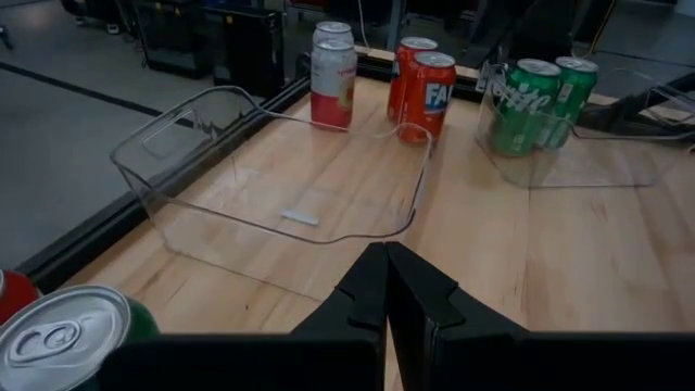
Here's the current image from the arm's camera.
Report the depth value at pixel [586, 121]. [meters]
Pixel [586, 121] sits about 0.609 m away.
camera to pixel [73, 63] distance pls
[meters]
Depth: 2.738 m.
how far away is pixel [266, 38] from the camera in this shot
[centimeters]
About 234.1 cm from the camera.
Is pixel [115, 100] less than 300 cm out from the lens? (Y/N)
Y
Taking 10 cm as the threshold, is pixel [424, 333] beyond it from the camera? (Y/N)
N
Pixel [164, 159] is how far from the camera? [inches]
Depth: 13.7 in.
